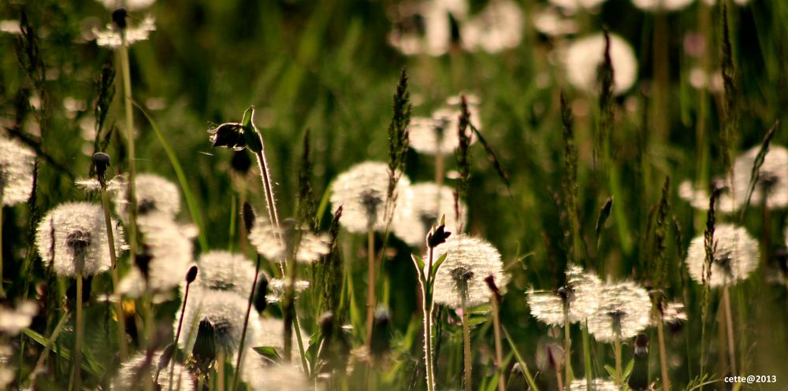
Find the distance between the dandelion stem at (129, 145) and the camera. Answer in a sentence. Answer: Its depth is about 26.6 inches.
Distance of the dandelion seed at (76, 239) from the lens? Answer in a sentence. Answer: It's about 25.3 inches away.
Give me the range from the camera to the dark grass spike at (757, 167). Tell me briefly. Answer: Somewhere near 27.0 inches.
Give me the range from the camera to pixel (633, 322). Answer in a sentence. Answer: Its depth is about 25.2 inches.
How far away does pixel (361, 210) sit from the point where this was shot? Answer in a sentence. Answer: I'd estimate 30.3 inches.
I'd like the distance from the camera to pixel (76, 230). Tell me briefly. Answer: Roughly 25.5 inches from the viewpoint.
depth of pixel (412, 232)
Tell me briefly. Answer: Maybe 33.7 inches.
